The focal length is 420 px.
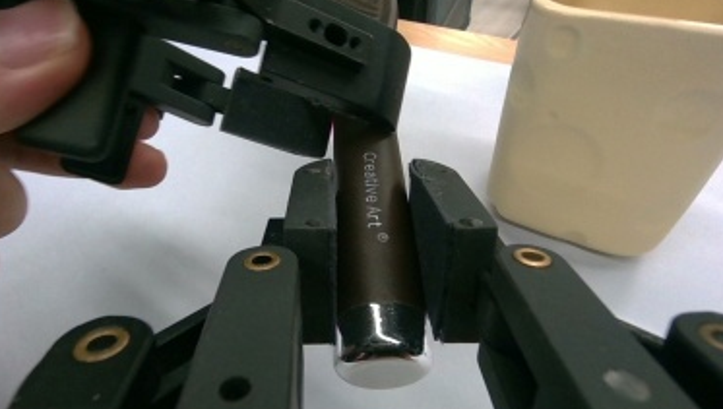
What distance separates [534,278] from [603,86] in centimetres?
11.5

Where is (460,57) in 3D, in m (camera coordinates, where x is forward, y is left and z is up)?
(0.363, -0.084, 0.126)

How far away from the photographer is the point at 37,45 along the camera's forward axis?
7.9 cm

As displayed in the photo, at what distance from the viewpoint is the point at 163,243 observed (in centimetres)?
21.9

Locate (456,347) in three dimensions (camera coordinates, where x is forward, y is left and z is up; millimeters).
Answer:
(172, -38, -58)

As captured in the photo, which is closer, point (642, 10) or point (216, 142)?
point (642, 10)

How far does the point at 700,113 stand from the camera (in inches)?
5.75

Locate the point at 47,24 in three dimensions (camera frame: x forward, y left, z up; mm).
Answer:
(80, 62, 36)

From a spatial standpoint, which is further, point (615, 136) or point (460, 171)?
point (460, 171)

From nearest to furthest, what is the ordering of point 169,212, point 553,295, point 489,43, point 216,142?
point 553,295
point 169,212
point 216,142
point 489,43

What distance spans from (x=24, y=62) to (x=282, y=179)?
0.576 ft

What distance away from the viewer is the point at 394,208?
0.324 ft

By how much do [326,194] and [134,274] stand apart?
0.525ft

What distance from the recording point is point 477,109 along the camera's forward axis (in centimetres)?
30.0

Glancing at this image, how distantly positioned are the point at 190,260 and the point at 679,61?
21.4 cm

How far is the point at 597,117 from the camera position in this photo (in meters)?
0.161

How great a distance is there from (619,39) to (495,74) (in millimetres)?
203

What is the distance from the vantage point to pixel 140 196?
0.247 metres

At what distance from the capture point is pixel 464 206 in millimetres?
85

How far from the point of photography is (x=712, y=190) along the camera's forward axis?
0.239m

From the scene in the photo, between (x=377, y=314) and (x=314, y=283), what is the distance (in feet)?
0.044

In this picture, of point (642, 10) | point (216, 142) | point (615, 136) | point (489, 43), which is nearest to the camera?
point (615, 136)

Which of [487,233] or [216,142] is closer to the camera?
[487,233]
